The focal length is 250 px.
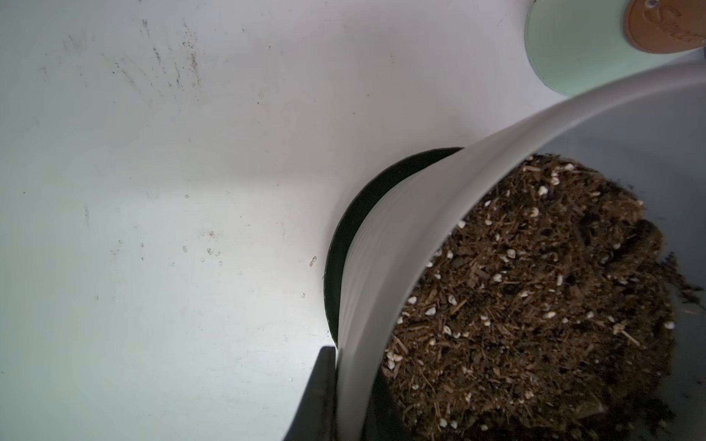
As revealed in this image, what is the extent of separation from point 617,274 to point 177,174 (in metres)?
0.320

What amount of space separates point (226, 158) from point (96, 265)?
0.146m

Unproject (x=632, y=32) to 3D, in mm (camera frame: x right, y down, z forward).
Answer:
(181, -114, 163)

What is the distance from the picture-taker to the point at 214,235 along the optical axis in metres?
0.223

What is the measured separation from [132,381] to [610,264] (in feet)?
1.237

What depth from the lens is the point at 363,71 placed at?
0.222m

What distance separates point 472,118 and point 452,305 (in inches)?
6.57

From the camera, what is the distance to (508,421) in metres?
0.147

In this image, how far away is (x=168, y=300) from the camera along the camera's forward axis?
0.225m

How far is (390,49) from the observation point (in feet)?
0.731

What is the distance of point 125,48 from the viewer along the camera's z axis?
20.9cm

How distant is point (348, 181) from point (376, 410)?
0.181 m

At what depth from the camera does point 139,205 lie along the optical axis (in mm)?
218

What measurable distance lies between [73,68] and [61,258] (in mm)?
155

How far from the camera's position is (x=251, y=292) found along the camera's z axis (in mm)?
229

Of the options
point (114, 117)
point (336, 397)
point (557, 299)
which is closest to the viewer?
point (336, 397)

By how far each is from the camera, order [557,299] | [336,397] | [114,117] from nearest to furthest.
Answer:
[336,397] → [557,299] → [114,117]

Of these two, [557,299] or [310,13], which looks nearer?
[557,299]

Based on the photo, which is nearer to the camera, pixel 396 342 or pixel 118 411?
pixel 396 342

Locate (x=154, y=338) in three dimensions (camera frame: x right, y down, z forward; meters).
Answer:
(-0.182, 0.101, 0.226)

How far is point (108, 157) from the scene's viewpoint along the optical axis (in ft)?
0.700

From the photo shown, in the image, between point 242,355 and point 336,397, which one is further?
point 242,355

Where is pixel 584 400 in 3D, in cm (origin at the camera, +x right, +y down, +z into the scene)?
(13.3, 9.7, 14.7)
